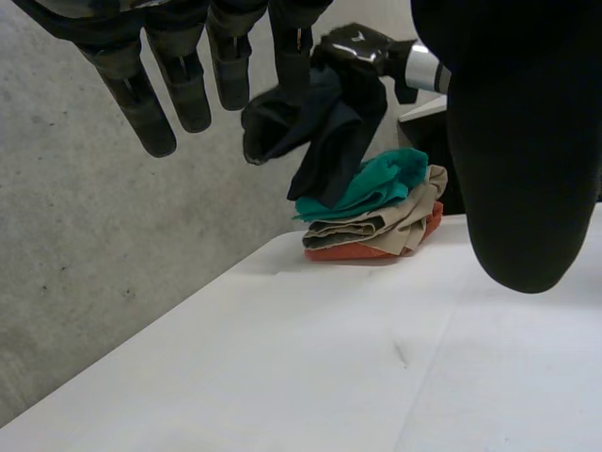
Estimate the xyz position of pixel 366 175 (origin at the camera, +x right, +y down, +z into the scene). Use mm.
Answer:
(101, -84, 578)

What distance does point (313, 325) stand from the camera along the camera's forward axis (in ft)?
1.68

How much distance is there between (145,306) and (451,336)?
55.8cm

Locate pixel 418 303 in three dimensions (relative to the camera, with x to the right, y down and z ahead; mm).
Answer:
(152, 97, 483)

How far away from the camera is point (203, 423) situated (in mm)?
397

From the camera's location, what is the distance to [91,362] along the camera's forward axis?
0.63 metres

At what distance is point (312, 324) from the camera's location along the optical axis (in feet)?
1.69

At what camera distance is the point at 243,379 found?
1.462 feet

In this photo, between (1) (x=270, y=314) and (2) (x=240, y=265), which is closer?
(1) (x=270, y=314)

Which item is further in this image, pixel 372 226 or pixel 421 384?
pixel 372 226

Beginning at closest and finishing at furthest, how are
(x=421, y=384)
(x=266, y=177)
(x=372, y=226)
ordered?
(x=421, y=384) → (x=372, y=226) → (x=266, y=177)

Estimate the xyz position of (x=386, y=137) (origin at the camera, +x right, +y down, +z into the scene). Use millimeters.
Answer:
(366, -396, 1602)

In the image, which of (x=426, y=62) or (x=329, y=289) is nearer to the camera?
(x=426, y=62)

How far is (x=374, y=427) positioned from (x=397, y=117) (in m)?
1.58

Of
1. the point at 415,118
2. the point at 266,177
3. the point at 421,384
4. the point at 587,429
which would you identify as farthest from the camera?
the point at 415,118

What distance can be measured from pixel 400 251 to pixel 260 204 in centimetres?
47.2

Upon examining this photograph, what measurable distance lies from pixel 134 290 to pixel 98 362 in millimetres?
135

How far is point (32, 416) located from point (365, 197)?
58.8 centimetres

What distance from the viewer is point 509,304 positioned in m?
0.42

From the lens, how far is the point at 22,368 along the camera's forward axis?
552mm

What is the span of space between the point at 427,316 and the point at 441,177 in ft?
1.03

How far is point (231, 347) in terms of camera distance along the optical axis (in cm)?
52.4

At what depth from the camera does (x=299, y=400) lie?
384mm
